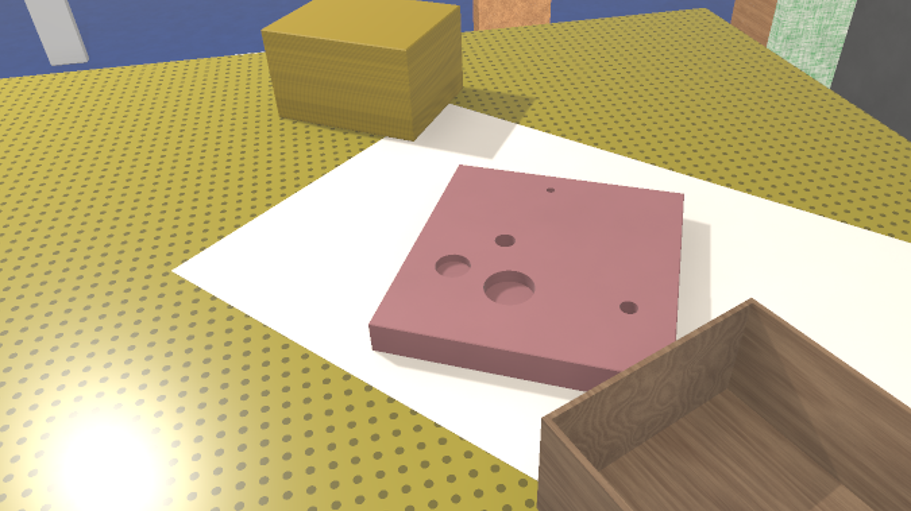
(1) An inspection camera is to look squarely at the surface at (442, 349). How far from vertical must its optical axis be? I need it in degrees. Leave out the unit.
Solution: 90
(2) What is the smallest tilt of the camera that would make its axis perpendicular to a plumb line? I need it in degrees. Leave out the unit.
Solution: 39
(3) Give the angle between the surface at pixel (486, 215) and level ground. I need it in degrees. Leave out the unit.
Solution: 0
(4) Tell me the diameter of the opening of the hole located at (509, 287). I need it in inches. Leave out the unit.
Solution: 1.0
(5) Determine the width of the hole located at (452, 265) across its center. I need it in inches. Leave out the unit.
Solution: 0.7
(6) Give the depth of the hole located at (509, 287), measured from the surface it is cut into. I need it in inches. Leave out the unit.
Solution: 0.3
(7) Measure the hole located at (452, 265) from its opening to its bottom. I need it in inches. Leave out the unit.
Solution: 0.2
